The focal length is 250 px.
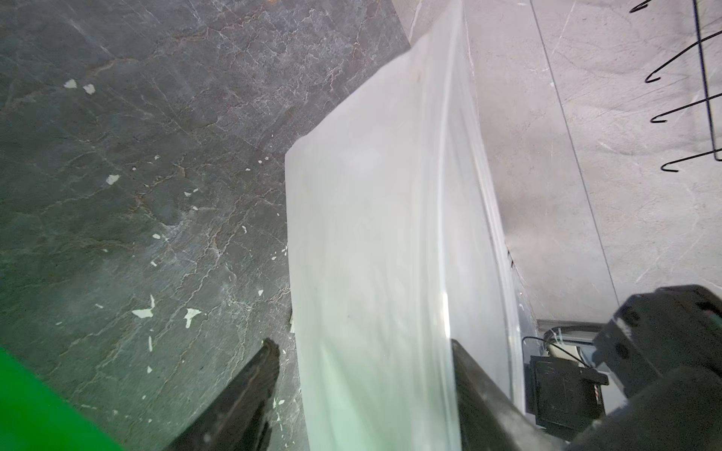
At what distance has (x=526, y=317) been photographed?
64.3cm

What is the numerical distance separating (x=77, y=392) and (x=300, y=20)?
33.3cm

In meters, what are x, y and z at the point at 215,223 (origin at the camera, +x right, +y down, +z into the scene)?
(-0.106, 0.005, 0.185)

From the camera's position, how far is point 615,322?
0.351ft

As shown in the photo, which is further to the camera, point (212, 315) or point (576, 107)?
point (576, 107)

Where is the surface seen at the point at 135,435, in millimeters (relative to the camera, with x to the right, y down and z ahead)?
(-122, 112, 138)

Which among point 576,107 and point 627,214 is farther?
point 627,214

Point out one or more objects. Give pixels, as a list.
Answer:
- film (370, 233)

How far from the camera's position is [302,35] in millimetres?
279

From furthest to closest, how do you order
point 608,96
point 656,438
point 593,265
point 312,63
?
point 593,265 > point 608,96 > point 312,63 > point 656,438

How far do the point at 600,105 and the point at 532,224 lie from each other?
0.826ft

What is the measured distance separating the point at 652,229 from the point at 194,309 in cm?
73.1

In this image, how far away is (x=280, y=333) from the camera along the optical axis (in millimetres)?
202

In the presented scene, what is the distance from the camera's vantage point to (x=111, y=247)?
0.144m

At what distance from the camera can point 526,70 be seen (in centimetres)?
45.7

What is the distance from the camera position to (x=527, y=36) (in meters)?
0.435

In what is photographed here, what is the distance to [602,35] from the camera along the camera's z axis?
0.389 meters

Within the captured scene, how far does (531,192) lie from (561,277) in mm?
229
